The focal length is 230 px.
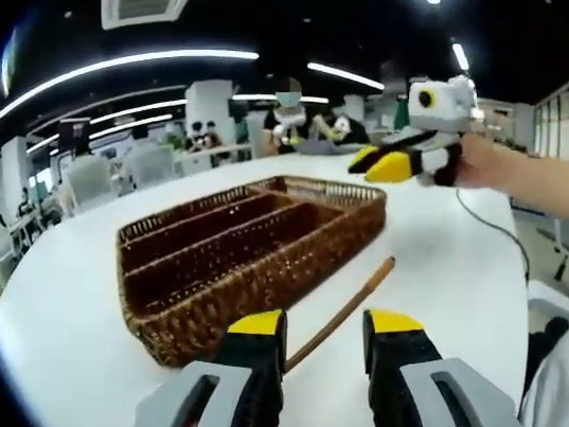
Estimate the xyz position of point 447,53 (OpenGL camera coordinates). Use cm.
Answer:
(264.1, 280.6, -230.5)

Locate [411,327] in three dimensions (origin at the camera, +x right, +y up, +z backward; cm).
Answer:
(5.4, -5.0, -7.6)

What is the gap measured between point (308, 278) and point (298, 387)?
0.352ft

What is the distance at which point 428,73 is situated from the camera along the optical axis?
2918 mm

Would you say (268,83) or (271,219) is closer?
(271,219)

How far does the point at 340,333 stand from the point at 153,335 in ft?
0.445

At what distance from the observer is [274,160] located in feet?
3.581

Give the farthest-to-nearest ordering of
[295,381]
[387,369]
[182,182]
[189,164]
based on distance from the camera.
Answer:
[189,164] → [182,182] → [295,381] → [387,369]

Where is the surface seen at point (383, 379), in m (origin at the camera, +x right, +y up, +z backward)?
(0.032, -0.057, -0.056)

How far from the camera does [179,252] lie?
203mm

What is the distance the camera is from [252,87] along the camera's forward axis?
389.3cm

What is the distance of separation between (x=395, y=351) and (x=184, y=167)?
2513 mm

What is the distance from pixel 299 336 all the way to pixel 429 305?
0.381 ft

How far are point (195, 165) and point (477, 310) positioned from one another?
2593 mm

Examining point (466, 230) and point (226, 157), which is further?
point (226, 157)

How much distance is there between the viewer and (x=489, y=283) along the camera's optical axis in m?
0.150

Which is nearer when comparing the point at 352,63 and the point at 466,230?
the point at 466,230

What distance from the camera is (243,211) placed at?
1.108ft

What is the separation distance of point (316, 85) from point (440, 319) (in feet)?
15.037

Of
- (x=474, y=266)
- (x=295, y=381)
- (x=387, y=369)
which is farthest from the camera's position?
(x=474, y=266)

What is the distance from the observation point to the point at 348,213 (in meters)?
0.237

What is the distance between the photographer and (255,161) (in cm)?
114.7

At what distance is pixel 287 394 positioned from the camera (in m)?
0.108
